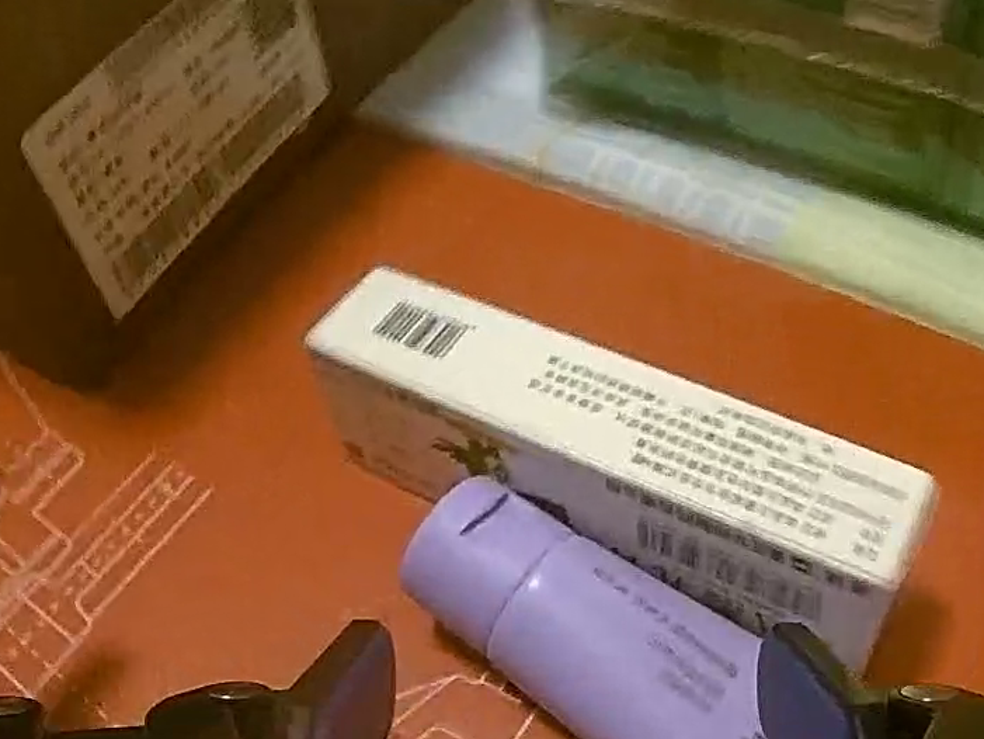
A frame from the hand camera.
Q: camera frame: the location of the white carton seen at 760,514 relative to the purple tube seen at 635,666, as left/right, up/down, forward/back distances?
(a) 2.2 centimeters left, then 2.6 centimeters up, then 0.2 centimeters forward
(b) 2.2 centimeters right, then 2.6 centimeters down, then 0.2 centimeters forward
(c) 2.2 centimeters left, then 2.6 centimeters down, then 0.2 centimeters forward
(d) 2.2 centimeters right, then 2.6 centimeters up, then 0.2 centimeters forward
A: d
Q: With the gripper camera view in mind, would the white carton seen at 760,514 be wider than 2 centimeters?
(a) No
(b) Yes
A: b
